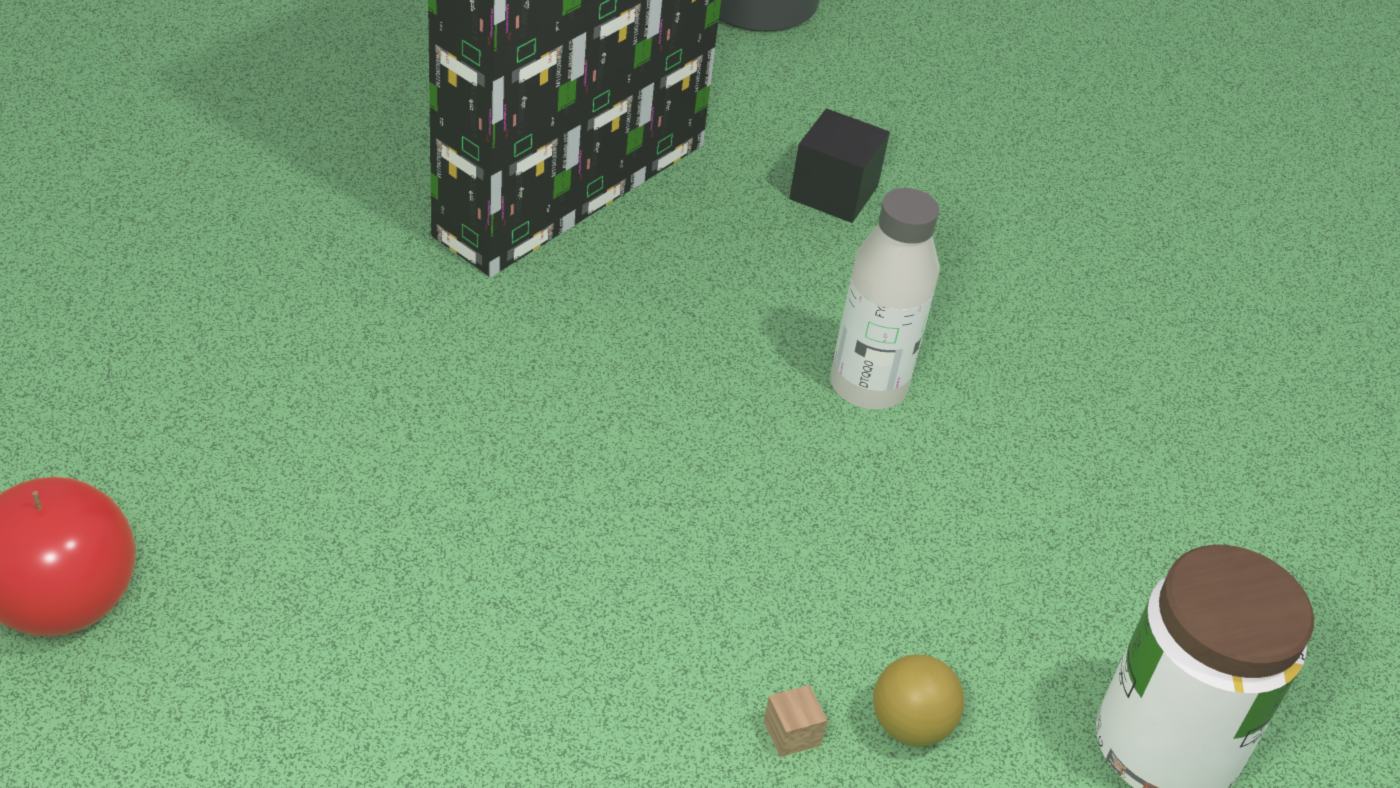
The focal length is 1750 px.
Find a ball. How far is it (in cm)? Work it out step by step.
Position in the image: (918, 700)
Edges: (918, 654), (918, 746)
Span in the image = 746 − 654 = 92 px
True span ≈ 4.2 cm
Distance from the camera = focal length × true span ÷ span in the image = 1750 × 4.2 ÷ 92 = 79.9 cm
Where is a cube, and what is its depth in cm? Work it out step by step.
Position in the image: (838, 165)
Edges: (821, 211), (854, 119)
Span in the image = √((854 − 821)² + (211 − 119)²) = 98 px
True span ≈ 6.1 cm
Distance from the camera = focal length × true span ÷ span in the image = 1750 × 6.1 ÷ 98 = 108.9 cm
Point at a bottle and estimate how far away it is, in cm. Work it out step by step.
Position in the image: (888, 303)
Edges: (848, 288), (929, 308)
Span in the image = √((929 − 848)² + (308 − 288)²) = 83 px
True span ≈ 4.4 cm
Distance from the camera = focal length × true span ÷ span in the image = 1750 × 4.4 ÷ 83 = 92.8 cm
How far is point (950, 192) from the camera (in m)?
1.134
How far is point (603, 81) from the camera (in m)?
1.013
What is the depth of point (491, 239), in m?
1.011
